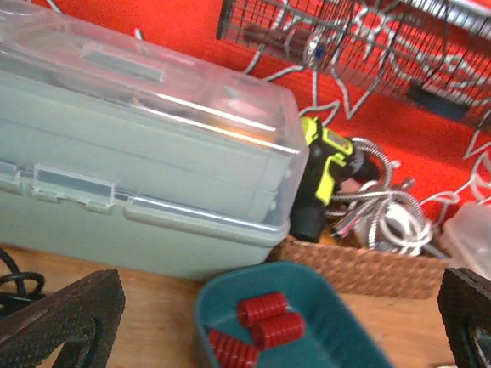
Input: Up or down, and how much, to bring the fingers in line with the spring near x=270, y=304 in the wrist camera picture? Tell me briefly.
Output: 9.1 in down relative to the gripper axis.
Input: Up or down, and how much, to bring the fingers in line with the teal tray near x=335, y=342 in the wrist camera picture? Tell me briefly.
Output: 9.9 in down relative to the gripper axis.
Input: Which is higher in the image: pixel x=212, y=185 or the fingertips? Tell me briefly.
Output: Pixel x=212, y=185 is higher in the image.
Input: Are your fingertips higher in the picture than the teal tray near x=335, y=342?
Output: Yes.
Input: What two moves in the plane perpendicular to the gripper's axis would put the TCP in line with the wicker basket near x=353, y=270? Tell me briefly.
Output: Shift 3.8 in right and 9.4 in down.
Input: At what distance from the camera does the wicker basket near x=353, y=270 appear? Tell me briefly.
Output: It's roughly 17.2 in from the lens.
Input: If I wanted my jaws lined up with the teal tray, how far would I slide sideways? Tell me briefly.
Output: 2.3 in right to line up with the teal tray.
